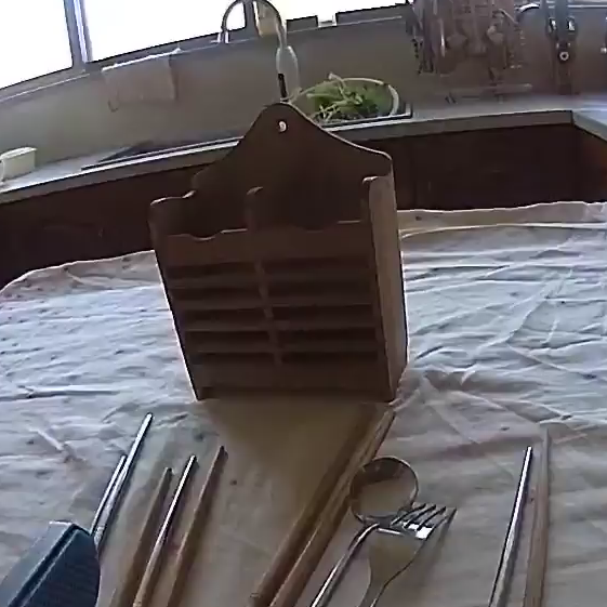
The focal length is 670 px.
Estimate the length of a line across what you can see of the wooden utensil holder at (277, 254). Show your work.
Real span ≈ 19.0 cm
Edge pixels: (264, 109), (288, 392)
Span in the image = √((288 - 264)² + (392 - 109)²) = 284 px
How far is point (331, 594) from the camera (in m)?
0.271
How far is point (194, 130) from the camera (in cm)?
190.0
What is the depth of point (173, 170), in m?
1.419
